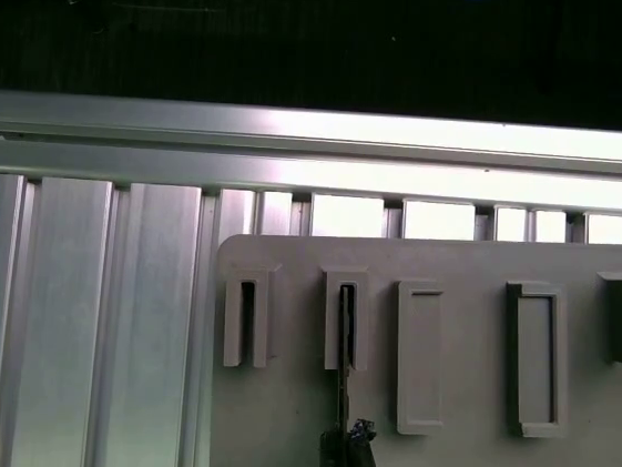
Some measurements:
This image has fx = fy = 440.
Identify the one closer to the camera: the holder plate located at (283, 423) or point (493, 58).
holder plate located at (283, 423)

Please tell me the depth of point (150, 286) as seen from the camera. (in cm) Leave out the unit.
18.3

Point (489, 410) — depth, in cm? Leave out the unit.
17.7

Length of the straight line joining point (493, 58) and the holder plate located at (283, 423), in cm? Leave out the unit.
105.6

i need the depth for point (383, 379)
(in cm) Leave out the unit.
17.7

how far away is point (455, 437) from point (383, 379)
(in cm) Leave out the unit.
3.8

